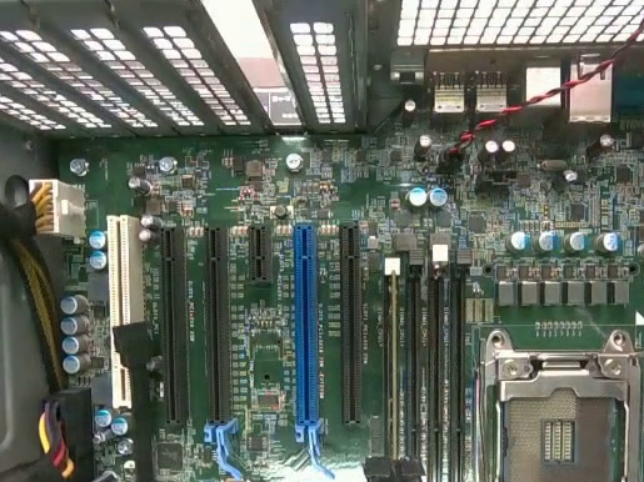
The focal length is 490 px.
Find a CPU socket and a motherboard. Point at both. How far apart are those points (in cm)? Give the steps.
CPU socket: pixel (564, 418), depth: about 22.9 cm
Motherboard: pixel (353, 299), depth: about 22.8 cm
Offset across the image: about 11.3 cm
Depth offset = 22.9 - 22.8 = 0.1 cm
Total distance = sqrt(offset across the image^2 + depth offset^2) = sqrt(11.3^2 + 0.1^2) = 11.3 cm
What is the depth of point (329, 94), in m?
0.183
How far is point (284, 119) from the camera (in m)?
0.211
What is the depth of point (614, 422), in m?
0.229
